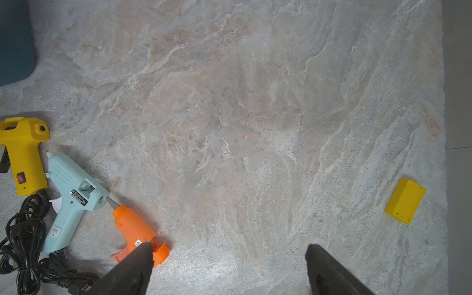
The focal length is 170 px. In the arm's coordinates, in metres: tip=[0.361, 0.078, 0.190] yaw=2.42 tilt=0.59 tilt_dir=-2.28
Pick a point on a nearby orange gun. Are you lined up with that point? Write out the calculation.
Nearby orange gun: pixel (132, 230)
Spot straight below the gripper: (230, 203)
Gap right in the picture ≈ -0.148 m
Gap up in the picture ≈ -0.035 m
Picture right, in the arm's axes = (cos(yaw), sin(yaw)) = (cos(2.42), sin(2.42)) = (-0.751, 0.661)
Picture up, in the arm's axes = (-sin(yaw), cos(yaw)) = (-0.661, -0.751)
Move = gap right × picture right + gap up × picture up = -0.148 × (-0.751, 0.661) + (-0.035) × (-0.661, -0.751) = (0.134, -0.072) m
Goal = tip + move = (0.361, 0.078) + (0.134, -0.072) = (0.495, 0.006) m
Distance to move = √(0.134² + (-0.072)²) = 0.152 m
Lined up (within 0.02 m)? 0.152 ≥ 0.02, so no
